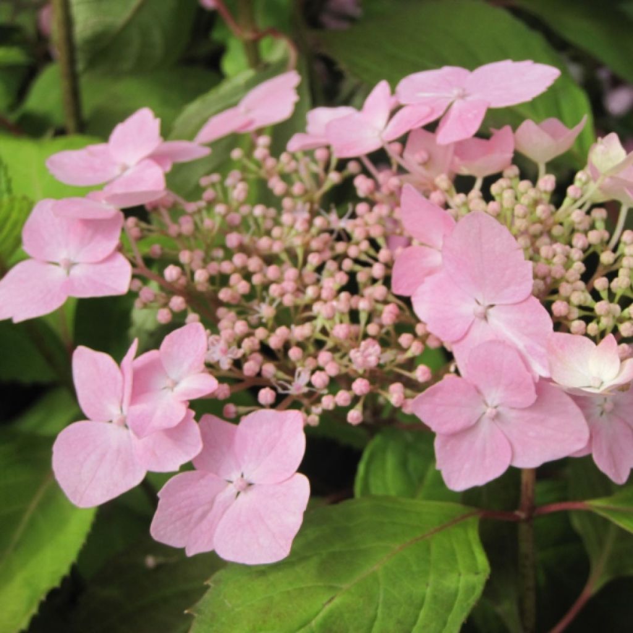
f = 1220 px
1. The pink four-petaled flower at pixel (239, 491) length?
~3.3 cm.
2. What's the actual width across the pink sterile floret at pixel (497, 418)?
~3.1 cm.
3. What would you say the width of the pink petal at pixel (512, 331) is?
~1.8 cm.
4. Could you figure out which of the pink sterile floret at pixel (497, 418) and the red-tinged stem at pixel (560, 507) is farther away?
The red-tinged stem.
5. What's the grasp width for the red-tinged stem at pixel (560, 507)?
~0.2 cm.
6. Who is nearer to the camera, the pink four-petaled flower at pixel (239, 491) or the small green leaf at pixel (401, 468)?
The pink four-petaled flower.
